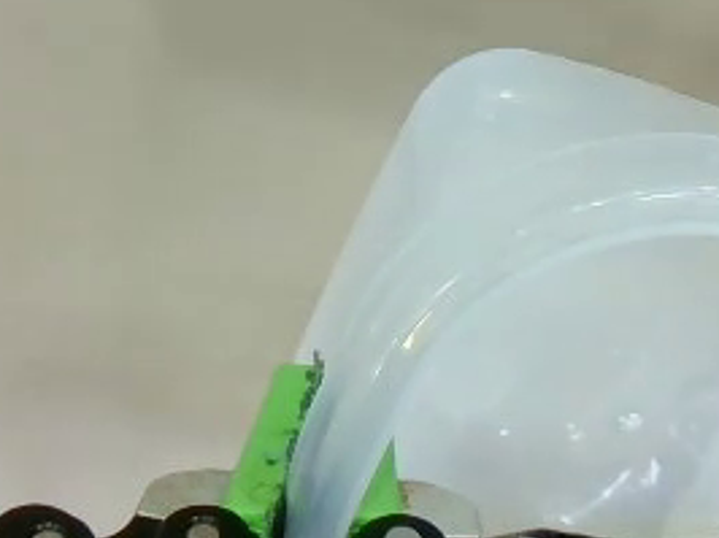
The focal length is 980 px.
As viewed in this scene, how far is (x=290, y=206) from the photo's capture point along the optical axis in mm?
365

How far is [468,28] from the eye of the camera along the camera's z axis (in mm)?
344

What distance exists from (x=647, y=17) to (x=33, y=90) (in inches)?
8.99

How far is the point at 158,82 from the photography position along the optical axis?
33.1 cm

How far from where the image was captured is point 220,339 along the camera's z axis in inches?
15.30

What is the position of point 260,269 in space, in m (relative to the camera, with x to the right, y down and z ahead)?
(-0.038, 0.000, 0.375)

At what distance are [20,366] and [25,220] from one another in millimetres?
66

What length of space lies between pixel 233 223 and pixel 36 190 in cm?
7.4

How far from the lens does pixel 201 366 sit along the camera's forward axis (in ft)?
1.289

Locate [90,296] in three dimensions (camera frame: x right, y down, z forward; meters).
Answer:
(-0.103, 0.011, 0.368)

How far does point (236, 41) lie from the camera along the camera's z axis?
330 millimetres

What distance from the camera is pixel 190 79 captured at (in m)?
0.333

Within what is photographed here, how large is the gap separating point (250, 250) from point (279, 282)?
0.019 m

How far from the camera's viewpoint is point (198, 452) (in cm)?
41.5

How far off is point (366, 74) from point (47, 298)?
0.488 ft

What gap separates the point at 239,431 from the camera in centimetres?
41.3

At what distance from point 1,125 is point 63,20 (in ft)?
0.148

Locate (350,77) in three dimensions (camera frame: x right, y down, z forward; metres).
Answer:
(-0.003, -0.068, 0.344)
